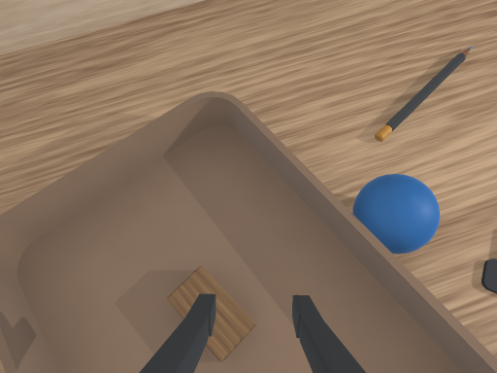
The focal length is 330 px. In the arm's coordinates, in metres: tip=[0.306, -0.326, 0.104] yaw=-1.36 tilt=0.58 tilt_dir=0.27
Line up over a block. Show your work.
Block: at (226, 317)
Spot straight below the gripper: (258, 317)
Gap right in the image ≈ -0.016 m
Gap up in the image ≈ -0.001 m
Image right, in the arm's axes = (cos(yaw), sin(yaw)) = (cos(-1.36), sin(-1.36)) = (0.209, -0.978)
Image up, in the arm's axes = (-sin(yaw), cos(yaw)) = (0.978, 0.209)
Move = gap right × image right + gap up × image up = -0.016 × (0.209, -0.978) + (-0.001) × (0.978, 0.209) = (-0.004, 0.015) m
Target = tip + move = (0.306, -0.326) + (-0.004, 0.015) = (0.302, -0.311) m
Distance to move = √((-0.004)² + 0.015²) = 0.016 m
Lined up to begin with (within 0.02 m)? 0.016 < 0.02, so yes
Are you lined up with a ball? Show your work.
Ball: at (398, 212)
Spot straight below the gripper: (258, 317)
Gap right in the image ≈ 0.073 m
Gap up in the image ≈ 0.048 m
Image right, in the arm's axes = (cos(yaw), sin(yaw)) = (cos(-1.36), sin(-1.36)) = (0.209, -0.978)
Image up, in the arm's axes = (-sin(yaw), cos(yaw)) = (0.978, 0.209)
Move = gap right × image right + gap up × image up = 0.073 × (0.209, -0.978) + 0.048 × (0.978, 0.209) = (0.062, -0.061) m
Target = tip + move = (0.306, -0.326) + (0.062, -0.061) = (0.368, -0.387) m
Distance to move = √(0.062² + (-0.061)²) = 0.087 m
Lined up (within 0.02 m)? 0.087 ≥ 0.02, so no
